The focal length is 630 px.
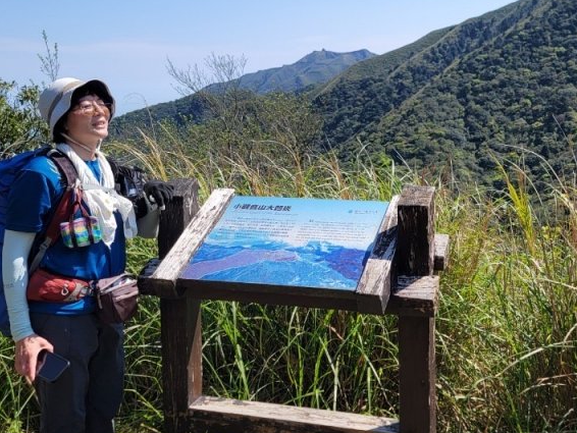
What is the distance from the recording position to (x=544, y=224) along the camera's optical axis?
2922mm

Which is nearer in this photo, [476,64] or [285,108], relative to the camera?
[285,108]

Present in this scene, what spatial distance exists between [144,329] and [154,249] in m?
0.51

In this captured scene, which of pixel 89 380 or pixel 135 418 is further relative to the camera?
pixel 135 418

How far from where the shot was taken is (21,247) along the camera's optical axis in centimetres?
205

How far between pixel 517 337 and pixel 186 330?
55.2 inches

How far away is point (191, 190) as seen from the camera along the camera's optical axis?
249 cm

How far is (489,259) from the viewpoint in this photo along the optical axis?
126 inches

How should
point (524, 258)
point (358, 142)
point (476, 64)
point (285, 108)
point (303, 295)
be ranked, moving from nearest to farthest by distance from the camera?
point (303, 295) < point (524, 258) < point (358, 142) < point (285, 108) < point (476, 64)

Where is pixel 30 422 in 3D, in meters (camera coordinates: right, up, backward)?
(-1.16, -0.93, -3.07)

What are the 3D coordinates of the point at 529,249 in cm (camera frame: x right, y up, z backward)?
(113, -15, -287)

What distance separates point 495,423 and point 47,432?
5.60 feet

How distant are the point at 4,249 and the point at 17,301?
6.5 inches

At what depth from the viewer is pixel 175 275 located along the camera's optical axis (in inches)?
86.5

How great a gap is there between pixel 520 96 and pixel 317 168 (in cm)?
2934

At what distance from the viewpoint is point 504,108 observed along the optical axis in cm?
2735

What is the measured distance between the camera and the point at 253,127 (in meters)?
17.7

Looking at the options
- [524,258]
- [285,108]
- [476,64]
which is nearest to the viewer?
[524,258]

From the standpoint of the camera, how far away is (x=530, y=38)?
41.3 metres

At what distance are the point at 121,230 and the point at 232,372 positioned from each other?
40.1 inches

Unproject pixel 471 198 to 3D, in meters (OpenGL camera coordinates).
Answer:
(1.14, 0.11, -3.83)

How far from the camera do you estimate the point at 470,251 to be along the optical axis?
3182 mm

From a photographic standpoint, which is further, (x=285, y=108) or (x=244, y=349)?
(x=285, y=108)
